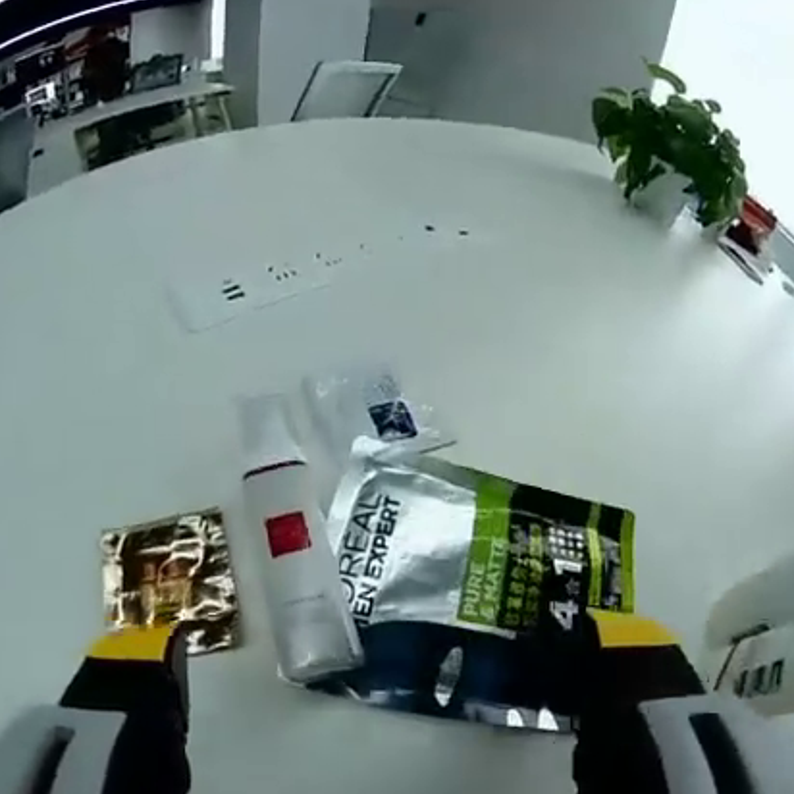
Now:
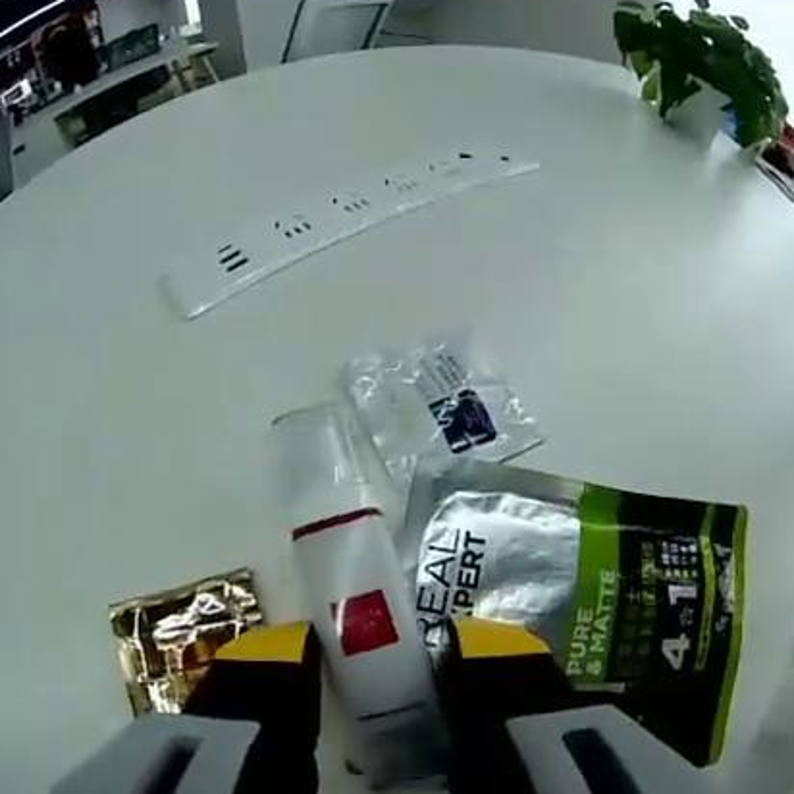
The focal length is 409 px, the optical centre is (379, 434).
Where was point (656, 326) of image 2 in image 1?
[568, 370]
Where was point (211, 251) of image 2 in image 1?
[214, 283]
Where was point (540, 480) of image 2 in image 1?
[449, 468]
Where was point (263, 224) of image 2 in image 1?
[258, 267]
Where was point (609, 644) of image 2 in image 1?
[500, 595]
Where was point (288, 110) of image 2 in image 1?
[292, 168]
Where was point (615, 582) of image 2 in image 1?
[504, 548]
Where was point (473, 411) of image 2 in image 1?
[400, 415]
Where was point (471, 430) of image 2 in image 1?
[397, 428]
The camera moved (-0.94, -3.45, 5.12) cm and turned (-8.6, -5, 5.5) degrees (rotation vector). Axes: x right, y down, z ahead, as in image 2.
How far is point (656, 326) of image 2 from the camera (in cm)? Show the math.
In image 1: (568, 370)
Lens distortion: too large to triangulate
Depth by eye ≈ 18.6 cm
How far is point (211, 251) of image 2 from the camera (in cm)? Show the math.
In image 1: (214, 283)
Lens distortion: too large to triangulate
Depth by eye ≈ 21.6 cm
